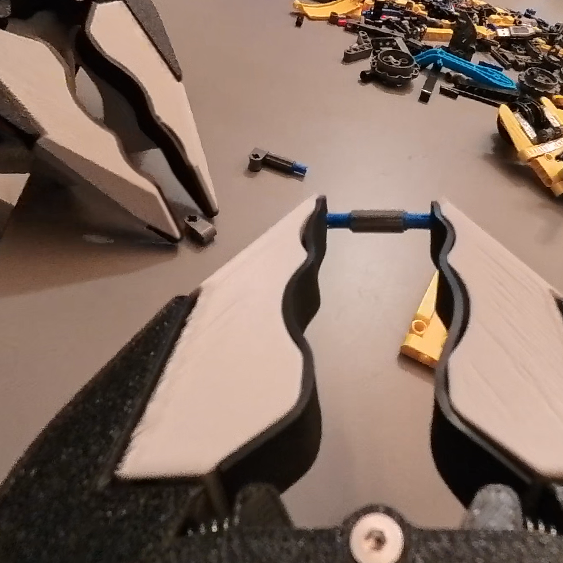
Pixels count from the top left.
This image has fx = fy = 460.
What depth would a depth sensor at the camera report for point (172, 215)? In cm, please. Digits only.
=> 22.6
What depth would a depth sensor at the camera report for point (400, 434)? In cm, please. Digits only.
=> 18.4
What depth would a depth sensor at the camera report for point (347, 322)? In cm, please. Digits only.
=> 21.4
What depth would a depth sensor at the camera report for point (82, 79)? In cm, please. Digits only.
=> 31.2
